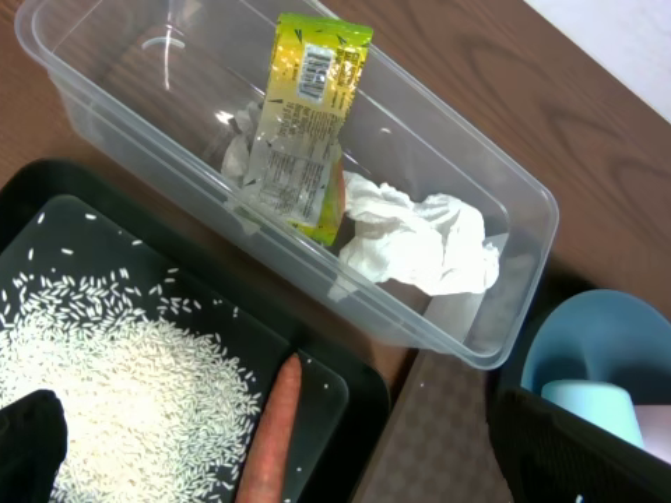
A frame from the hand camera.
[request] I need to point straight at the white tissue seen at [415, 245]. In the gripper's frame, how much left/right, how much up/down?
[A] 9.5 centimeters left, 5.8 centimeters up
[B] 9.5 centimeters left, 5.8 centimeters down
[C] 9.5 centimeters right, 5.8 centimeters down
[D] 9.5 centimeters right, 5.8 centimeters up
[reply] C
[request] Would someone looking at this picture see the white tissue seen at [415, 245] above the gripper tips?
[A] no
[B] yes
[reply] B
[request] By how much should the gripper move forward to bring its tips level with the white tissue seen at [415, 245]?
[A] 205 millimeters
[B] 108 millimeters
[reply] A
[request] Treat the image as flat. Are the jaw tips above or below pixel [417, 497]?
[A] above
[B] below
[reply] A
